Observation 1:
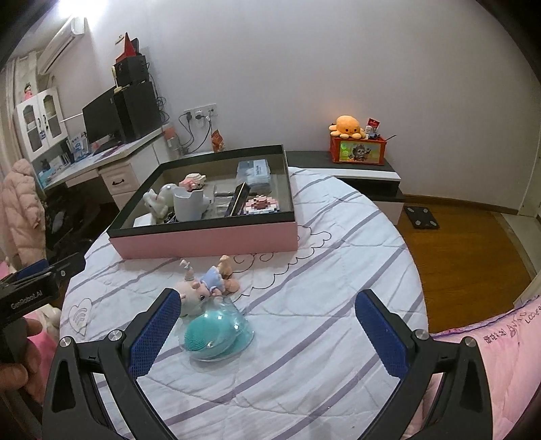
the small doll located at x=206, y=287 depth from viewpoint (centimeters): 21.0
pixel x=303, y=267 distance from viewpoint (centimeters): 23.8
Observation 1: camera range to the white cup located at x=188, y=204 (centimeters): 29.2
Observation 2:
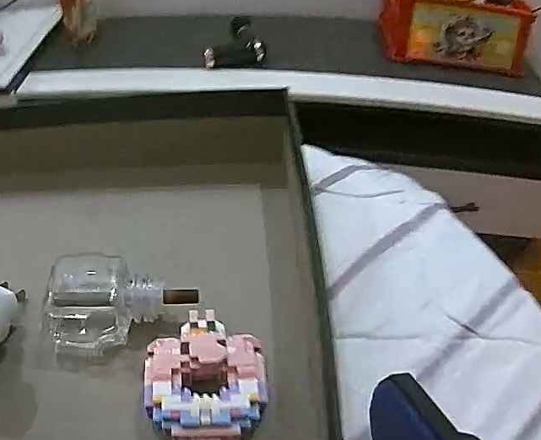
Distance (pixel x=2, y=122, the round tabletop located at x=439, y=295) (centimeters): 27.6
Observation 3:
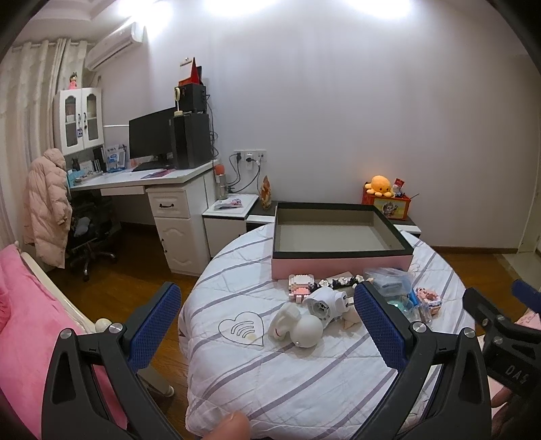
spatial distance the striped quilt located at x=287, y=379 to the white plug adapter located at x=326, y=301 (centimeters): 11.7
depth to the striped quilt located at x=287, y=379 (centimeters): 19.5
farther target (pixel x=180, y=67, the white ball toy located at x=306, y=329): pixel x=180, y=67
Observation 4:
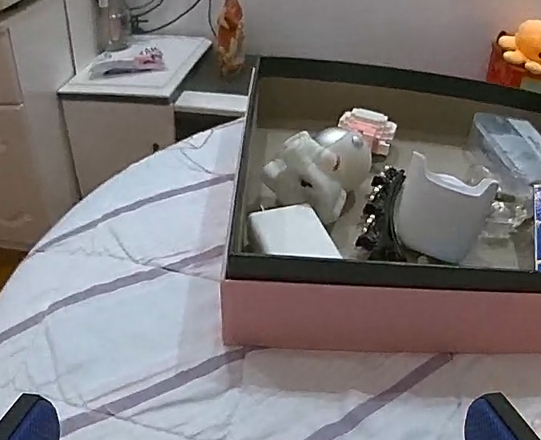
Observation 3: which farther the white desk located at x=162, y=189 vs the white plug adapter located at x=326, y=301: white desk
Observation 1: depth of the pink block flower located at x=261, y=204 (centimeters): 29.7
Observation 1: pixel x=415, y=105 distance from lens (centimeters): 93.2
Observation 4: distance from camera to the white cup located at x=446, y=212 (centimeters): 26.2
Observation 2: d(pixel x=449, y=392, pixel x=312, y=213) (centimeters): 10.8
